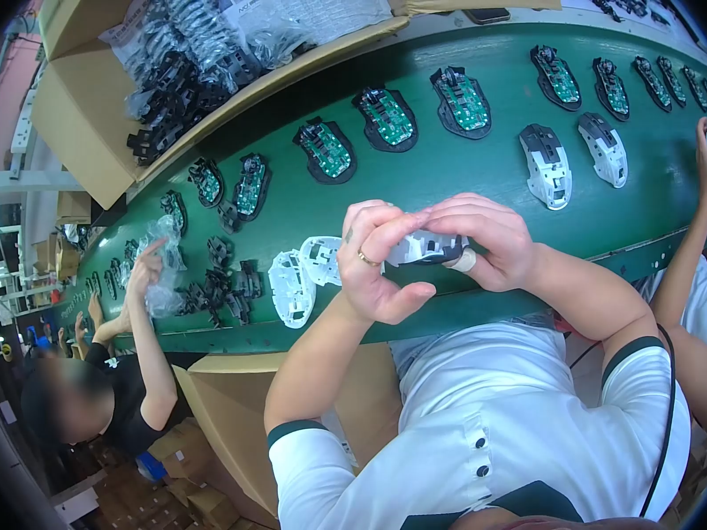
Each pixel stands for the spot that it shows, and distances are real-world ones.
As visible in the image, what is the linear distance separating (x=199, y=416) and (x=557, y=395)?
744 mm

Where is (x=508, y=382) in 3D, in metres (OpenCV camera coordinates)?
(0.200, 0.151, 0.286)

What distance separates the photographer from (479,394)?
11.65 inches

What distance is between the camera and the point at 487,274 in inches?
9.26

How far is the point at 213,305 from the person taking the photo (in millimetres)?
492

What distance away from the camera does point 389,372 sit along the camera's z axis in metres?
0.496

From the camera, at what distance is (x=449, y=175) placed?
338mm

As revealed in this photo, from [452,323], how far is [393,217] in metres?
0.196

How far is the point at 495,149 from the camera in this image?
0.308m

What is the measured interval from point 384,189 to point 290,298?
0.218 metres

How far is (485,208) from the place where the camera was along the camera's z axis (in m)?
0.225

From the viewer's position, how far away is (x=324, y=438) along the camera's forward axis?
11.35 inches

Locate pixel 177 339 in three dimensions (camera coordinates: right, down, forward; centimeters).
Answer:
(-44.3, 18.8, 56.3)

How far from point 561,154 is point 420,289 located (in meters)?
0.274

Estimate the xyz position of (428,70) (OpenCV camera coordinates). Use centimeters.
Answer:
(11.2, -28.7, 31.7)

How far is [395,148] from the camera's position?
35.4 cm

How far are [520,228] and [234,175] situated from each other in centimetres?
45.8

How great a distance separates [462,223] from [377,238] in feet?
0.241
